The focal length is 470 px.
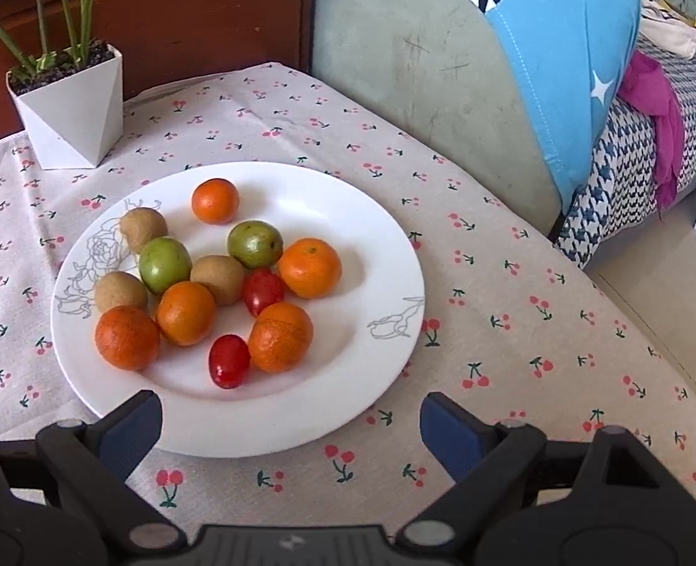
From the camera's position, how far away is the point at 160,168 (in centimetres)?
33.0

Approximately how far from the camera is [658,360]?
0.832ft

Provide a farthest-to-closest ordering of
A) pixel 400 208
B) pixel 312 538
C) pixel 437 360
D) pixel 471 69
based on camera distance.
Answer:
pixel 471 69
pixel 400 208
pixel 437 360
pixel 312 538

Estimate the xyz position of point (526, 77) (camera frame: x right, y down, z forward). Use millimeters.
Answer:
(135, -149, 302)

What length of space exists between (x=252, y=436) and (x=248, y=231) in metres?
0.109

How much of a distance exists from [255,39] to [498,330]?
0.381 meters

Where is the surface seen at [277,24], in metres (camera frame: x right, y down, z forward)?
(-0.068, -0.275, 0.440)

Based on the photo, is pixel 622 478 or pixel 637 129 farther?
pixel 637 129

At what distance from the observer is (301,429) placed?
0.194 meters

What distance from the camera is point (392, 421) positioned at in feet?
0.711

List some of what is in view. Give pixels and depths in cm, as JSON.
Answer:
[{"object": "blue cover", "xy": [517, 23], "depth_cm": 28.7}, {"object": "cherry-print tablecloth", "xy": [517, 318], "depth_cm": 26.3}, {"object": "white plate", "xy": [360, 243], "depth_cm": 27.8}]

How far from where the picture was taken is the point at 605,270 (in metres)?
0.816

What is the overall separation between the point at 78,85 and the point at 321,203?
198mm

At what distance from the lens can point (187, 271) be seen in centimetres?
23.5

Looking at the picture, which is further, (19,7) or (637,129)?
(637,129)

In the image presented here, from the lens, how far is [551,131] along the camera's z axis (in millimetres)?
313

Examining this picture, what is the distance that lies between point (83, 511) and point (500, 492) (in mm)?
67

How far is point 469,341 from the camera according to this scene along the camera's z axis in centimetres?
25.0
